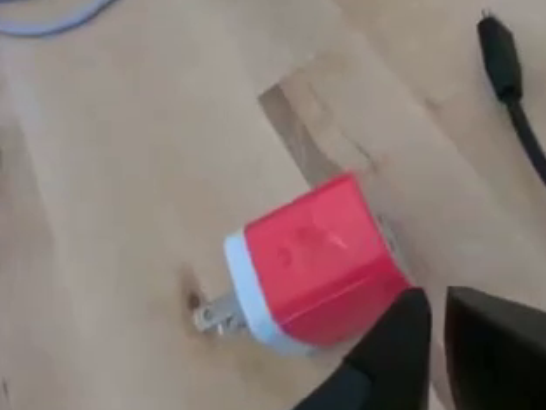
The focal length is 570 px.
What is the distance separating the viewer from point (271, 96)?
0.665 ft

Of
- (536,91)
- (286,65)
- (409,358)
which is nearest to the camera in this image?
(409,358)

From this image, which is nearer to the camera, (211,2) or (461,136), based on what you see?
(461,136)

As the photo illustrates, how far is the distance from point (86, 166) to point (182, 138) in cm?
4.2

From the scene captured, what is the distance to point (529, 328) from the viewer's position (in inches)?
3.04

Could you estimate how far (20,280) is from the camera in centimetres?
22.2

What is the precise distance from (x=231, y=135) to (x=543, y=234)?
11.1 cm

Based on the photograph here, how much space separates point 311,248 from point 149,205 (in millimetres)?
89

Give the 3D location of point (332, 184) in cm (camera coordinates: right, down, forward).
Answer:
(1.5, -0.5, 14.2)

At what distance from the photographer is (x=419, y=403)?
0.200 ft

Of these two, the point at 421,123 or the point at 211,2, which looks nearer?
the point at 421,123

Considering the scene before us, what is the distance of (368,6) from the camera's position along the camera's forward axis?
19.9 cm

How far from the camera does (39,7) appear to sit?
0.284m

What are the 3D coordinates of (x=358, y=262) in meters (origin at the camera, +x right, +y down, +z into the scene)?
(0.020, 0.013, 0.131)

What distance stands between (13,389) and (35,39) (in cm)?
15.4

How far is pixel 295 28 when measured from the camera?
210 mm

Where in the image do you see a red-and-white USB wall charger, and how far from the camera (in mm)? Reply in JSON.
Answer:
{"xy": [311, 266], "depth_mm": 135}

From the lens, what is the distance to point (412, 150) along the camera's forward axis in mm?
170
